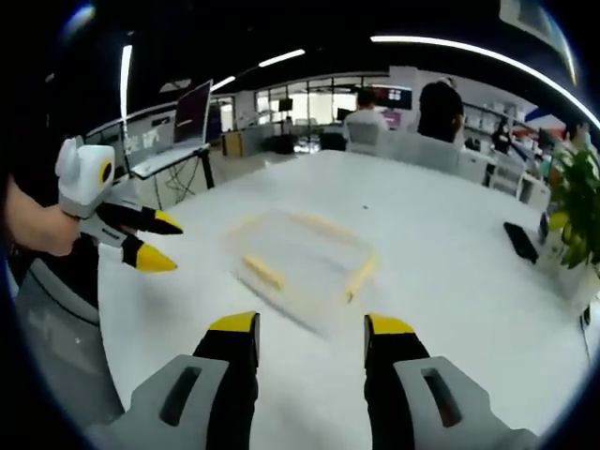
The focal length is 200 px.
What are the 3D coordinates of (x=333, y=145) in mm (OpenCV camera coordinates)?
(565, -1867, 4183)

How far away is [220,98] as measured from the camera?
14.978 feet

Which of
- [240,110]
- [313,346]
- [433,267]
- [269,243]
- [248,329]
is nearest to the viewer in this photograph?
[248,329]

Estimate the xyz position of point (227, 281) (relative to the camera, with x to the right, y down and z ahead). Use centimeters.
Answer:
(-11.9, 7.8, 26.9)

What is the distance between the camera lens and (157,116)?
384.9 centimetres

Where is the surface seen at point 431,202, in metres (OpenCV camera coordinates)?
(0.339, -0.071, 0.469)

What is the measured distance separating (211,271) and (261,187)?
371 mm

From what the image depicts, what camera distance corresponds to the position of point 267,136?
468.9 centimetres

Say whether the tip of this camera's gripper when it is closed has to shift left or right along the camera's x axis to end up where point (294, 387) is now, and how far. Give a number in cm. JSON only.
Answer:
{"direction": "left", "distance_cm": 2.4}

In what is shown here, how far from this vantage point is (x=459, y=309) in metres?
0.195

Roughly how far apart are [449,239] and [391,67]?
5.867 metres

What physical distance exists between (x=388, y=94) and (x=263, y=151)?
11.007 feet

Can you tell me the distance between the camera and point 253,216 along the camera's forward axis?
435 millimetres

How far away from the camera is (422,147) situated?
80.6 cm

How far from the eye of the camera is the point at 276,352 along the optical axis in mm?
179

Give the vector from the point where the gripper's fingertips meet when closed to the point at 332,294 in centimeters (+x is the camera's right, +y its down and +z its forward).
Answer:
(2.0, 3.0, 11.8)

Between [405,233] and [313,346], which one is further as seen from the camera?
[405,233]

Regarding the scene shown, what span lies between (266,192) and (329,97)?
5.720 metres

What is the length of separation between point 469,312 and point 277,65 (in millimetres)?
6728

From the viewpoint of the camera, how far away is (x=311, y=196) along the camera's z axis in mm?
512

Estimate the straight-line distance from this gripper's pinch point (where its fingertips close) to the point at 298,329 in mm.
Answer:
99

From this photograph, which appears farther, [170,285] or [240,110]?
[240,110]

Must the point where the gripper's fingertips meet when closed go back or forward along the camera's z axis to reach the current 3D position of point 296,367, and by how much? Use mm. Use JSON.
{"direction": "forward", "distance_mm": 38}

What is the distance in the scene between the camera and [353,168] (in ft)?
2.472

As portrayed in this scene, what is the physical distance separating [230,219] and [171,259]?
16.3cm

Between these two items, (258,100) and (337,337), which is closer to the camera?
(337,337)

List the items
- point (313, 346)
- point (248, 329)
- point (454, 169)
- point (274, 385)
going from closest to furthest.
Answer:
1. point (248, 329)
2. point (274, 385)
3. point (313, 346)
4. point (454, 169)
